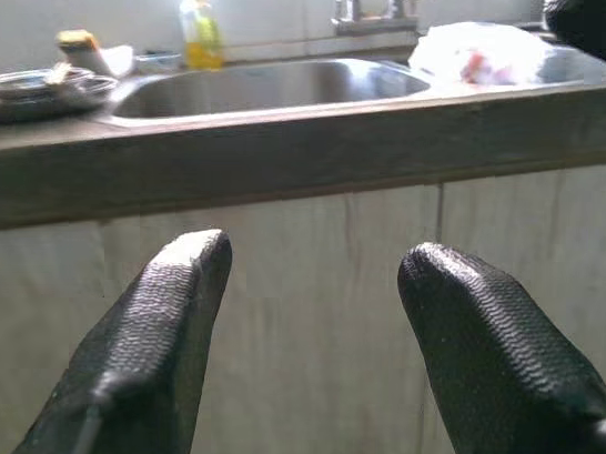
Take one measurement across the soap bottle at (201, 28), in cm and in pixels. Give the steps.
Actual span ≈ 6.9 cm
Endpoints: (184, 31), (218, 27)
Apparent span = sqrt((218 - 184)^2 + (31 - 27)^2) = 34 px
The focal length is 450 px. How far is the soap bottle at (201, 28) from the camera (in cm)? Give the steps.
Depth = focal length * actual span / apparent span = 450 * 6.9 / 34 = 91.3 cm
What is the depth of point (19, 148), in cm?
46.3
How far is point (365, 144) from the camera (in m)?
0.49
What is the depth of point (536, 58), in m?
0.66
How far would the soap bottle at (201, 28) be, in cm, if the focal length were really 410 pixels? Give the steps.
Depth = focal length * actual span / apparent span = 410 * 6.9 / 34 = 83.2 cm
